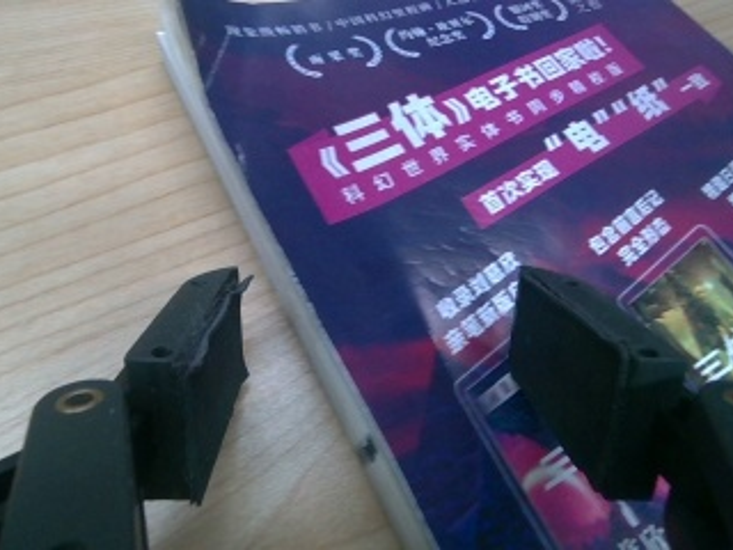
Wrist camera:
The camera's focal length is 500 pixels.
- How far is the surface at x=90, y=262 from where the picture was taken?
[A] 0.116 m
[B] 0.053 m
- A
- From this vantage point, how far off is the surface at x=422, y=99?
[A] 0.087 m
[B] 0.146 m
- B
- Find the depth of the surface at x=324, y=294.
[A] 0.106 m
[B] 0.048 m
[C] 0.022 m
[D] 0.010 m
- A
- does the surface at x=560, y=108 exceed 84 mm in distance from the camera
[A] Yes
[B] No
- A
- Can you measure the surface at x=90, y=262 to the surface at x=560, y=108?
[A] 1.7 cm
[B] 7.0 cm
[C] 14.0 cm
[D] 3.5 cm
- C
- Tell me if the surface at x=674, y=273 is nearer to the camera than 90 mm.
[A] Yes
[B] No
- B
